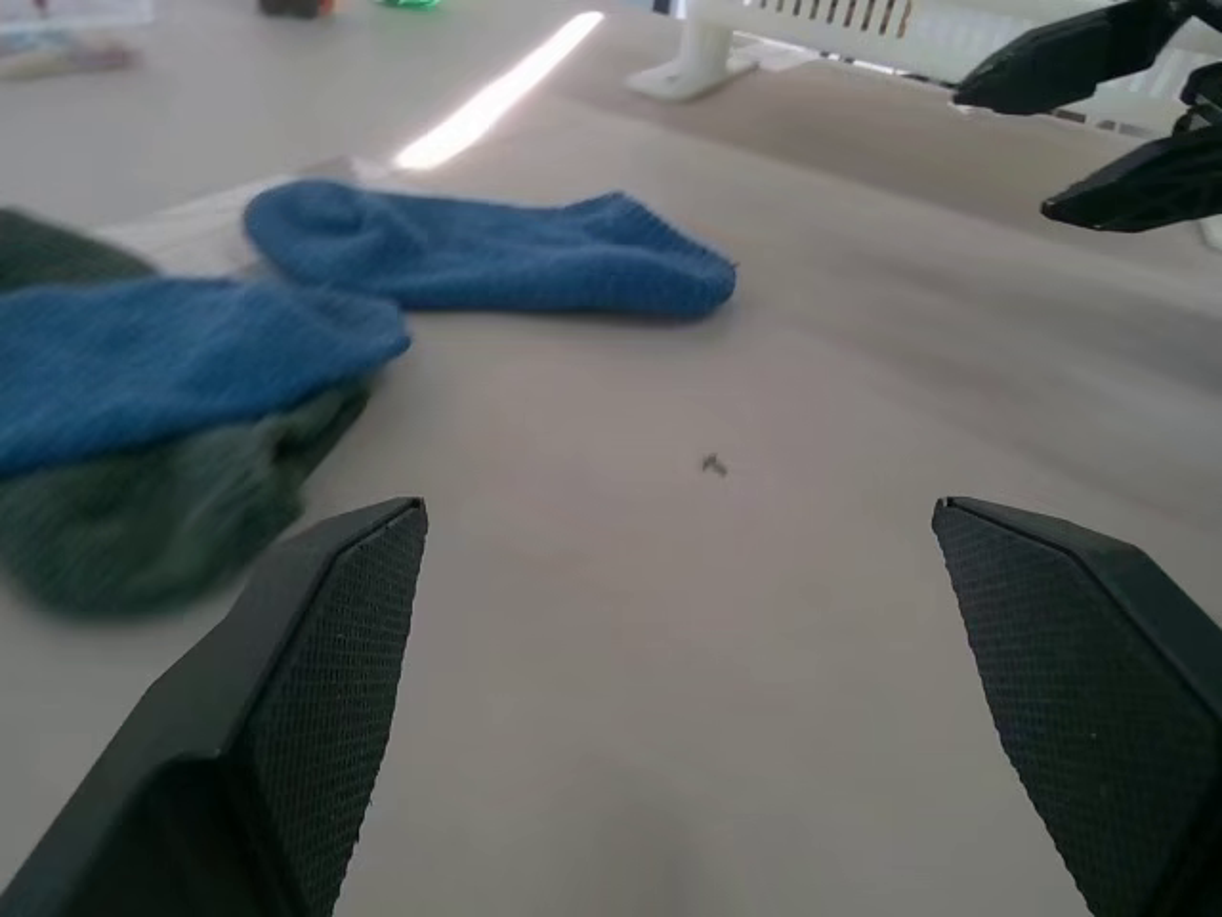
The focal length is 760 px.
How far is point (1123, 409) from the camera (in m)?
0.26
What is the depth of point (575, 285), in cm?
25.9
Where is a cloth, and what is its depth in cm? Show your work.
Position in the image: (430, 253)
Edge pixels: (253, 239), (726, 260)
Span in pixels = √((726 − 253)² + (260 − 239)²) = 473 px
Physical span ≈ 17.0 cm
Depth = focal length × physical span ÷ span in pixels = 760 × 17.0 ÷ 473 = 27.3 cm
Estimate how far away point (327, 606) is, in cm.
7.1
